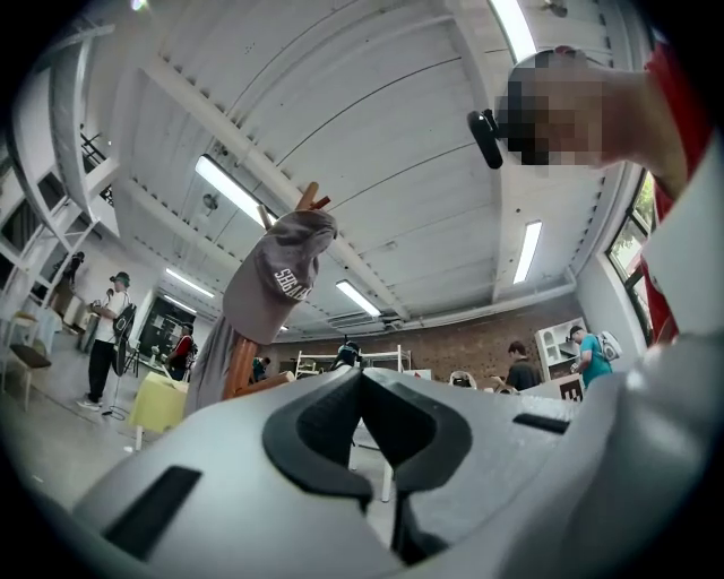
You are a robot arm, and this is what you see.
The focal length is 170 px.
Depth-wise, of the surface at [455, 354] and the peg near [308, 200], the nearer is the peg near [308, 200].
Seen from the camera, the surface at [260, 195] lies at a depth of 1.63 metres.
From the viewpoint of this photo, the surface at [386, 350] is 3.87 metres away.
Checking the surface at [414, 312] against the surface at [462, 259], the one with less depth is the surface at [462, 259].
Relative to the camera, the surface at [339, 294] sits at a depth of 3.39 metres.
